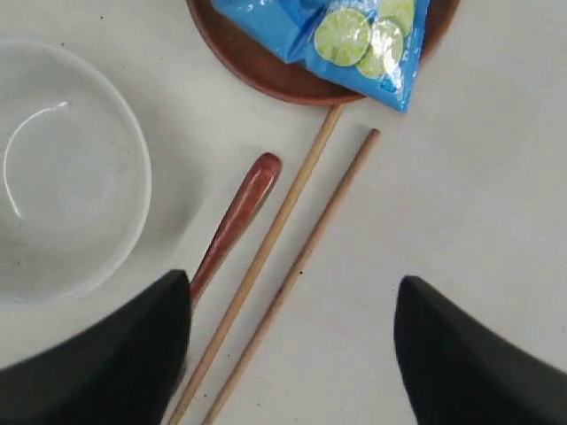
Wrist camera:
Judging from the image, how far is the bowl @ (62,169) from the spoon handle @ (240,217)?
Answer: approx. 11 cm
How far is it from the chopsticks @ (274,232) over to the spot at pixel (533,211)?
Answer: approx. 15 cm
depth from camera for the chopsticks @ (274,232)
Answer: approx. 26 cm
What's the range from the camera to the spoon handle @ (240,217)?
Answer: approx. 25 cm
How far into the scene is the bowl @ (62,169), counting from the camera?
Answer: approx. 26 cm
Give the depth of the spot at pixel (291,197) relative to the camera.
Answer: approx. 26 cm
